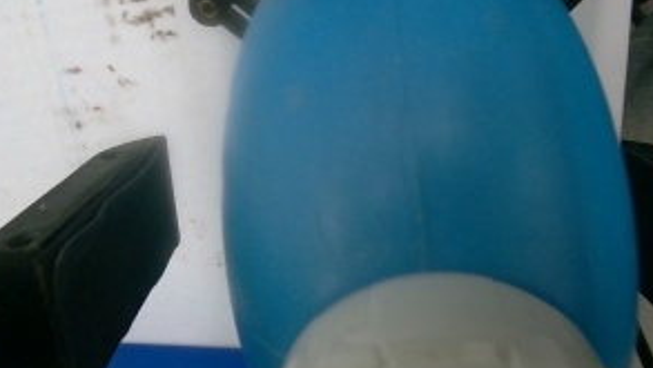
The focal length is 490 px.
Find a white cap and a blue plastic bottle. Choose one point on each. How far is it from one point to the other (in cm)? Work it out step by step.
White cap: pixel (440, 340), depth ~ 5.3 cm
Blue plastic bottle: pixel (424, 150), depth ~ 6.6 cm
Gap across the image ~ 2.1 cm
Depth gap = 6.6 - 5.3 = 1.3 cm
Distance = sqrt(gap across the image**2 + depth gap**2) = sqrt(2.1**2 + 1.3**2) = 2.5 cm
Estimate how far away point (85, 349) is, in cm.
7.3
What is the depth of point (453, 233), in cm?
6.5
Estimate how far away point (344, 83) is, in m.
0.070
